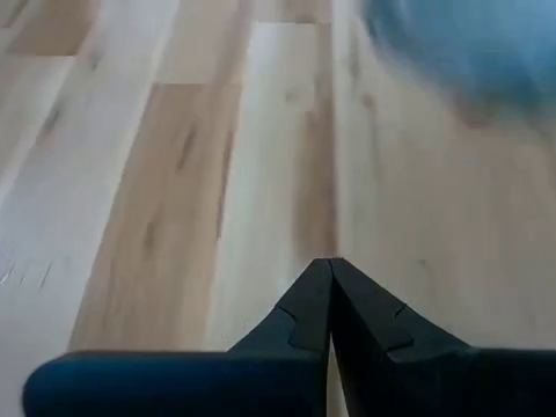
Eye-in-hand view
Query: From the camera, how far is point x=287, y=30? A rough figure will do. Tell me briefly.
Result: The range from the camera to point x=287, y=30 is 20 cm.
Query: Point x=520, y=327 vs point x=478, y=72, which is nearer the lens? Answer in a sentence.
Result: Of point x=520, y=327 and point x=478, y=72, the shallower in depth is point x=520, y=327.
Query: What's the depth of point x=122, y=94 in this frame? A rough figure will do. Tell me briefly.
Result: The camera's distance to point x=122, y=94 comes out to 18 cm.
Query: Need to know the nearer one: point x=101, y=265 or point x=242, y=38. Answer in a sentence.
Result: Of point x=242, y=38 and point x=101, y=265, the one nearer the lens is point x=101, y=265.
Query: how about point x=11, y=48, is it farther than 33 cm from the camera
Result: no
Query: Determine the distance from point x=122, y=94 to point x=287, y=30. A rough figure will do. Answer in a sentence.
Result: Measured point to point, point x=122, y=94 and point x=287, y=30 are 9 cm apart.
